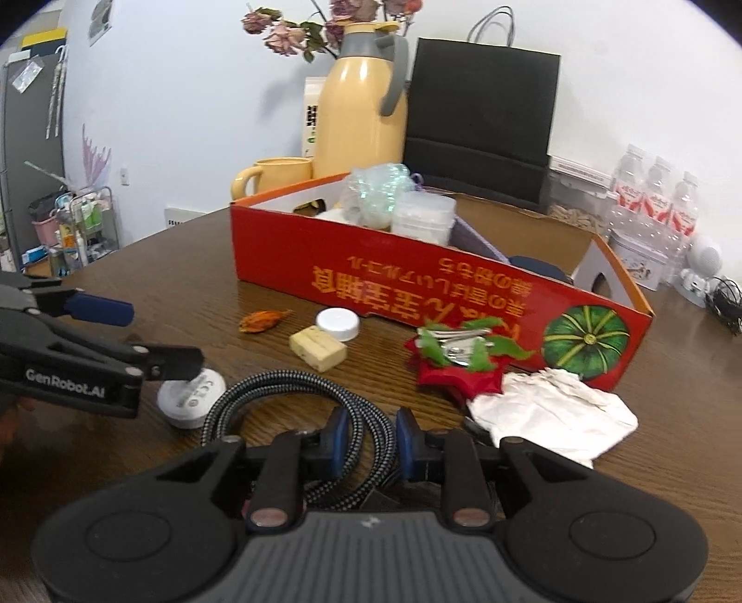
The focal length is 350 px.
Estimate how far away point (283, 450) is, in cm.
8.5
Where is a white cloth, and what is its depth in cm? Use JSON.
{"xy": [547, 407], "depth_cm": 17.3}
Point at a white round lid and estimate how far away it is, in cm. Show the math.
Pixel: (341, 323)
Edges: (322, 311), (357, 334)
Span in the image = sqrt((357 - 322)^2 + (334 - 311)^2) = 42 px
Physical span: about 3.1 cm
Depth = focal length * physical span / span in the image = 350 * 3.1 / 42 = 25.8 cm
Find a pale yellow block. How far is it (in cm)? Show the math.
Pixel: (318, 348)
Edges: (307, 363), (327, 333)
Span in the image = sqrt((327 - 307)^2 + (363 - 333)^2) = 36 px
Physical span: about 2.3 cm
Depth = focal length * physical span / span in the image = 350 * 2.3 / 36 = 22.4 cm
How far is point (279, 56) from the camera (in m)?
0.65
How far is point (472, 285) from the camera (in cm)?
21.0
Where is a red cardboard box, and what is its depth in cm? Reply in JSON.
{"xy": [367, 271], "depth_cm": 23.7}
